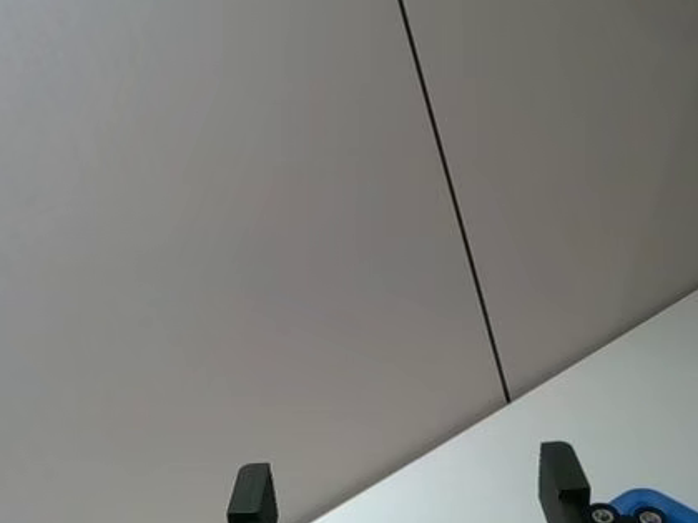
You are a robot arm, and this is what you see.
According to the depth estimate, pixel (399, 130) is 524 mm from the camera.
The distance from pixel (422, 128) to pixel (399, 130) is 21 mm.
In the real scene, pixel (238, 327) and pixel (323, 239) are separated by 93 mm, point to point.
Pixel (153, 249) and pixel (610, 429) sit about 382 mm from each other.
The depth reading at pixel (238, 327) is 496 mm.
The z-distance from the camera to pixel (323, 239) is 513 mm.
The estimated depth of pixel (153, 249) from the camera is 463 mm.
